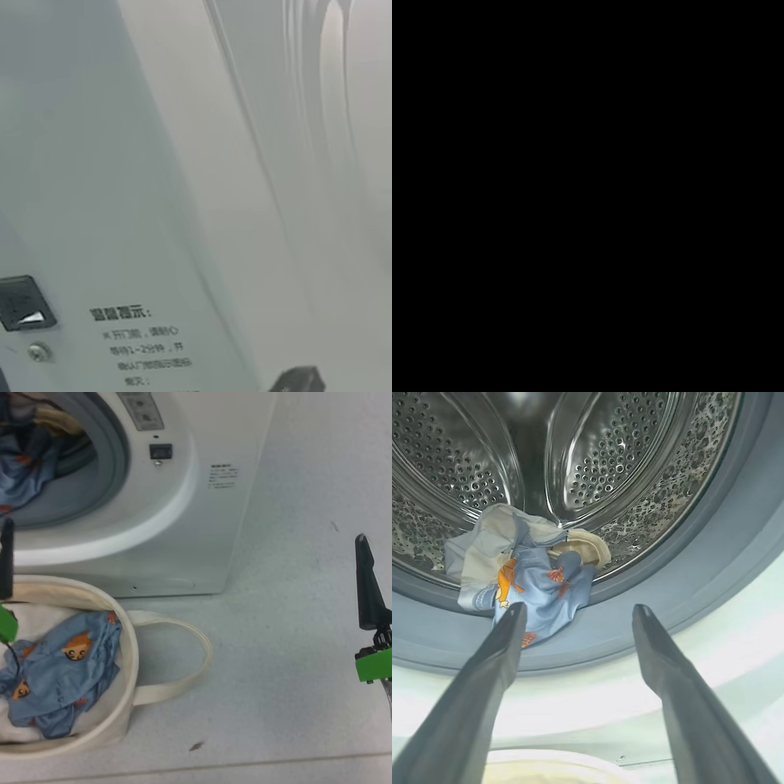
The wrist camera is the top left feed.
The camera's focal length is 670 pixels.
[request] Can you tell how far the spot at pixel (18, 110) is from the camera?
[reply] About 240 mm.
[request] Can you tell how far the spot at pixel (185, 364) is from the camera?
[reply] About 249 mm.
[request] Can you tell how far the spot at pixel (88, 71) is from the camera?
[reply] About 222 mm.
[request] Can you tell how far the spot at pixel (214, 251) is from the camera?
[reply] About 231 mm.
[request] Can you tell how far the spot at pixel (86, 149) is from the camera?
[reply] About 234 mm.
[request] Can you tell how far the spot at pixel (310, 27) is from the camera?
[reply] About 314 mm.
